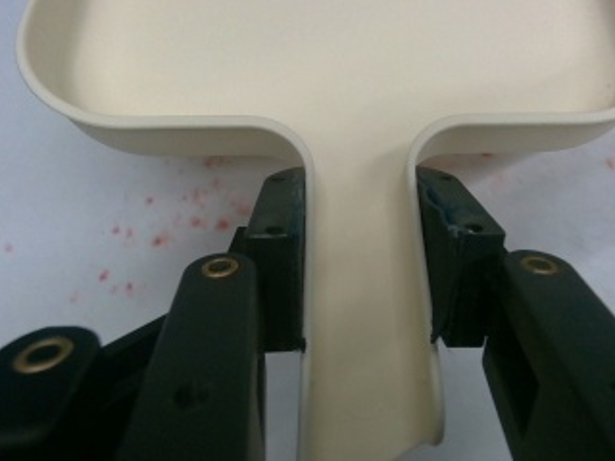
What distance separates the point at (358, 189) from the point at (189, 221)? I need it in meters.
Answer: about 0.08 meters
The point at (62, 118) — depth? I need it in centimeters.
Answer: about 18 centimeters
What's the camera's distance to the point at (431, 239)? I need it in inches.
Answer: about 3 inches
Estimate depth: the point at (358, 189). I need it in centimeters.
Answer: about 11 centimeters
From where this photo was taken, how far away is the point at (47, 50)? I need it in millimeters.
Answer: about 112 millimeters
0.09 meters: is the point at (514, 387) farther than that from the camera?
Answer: no
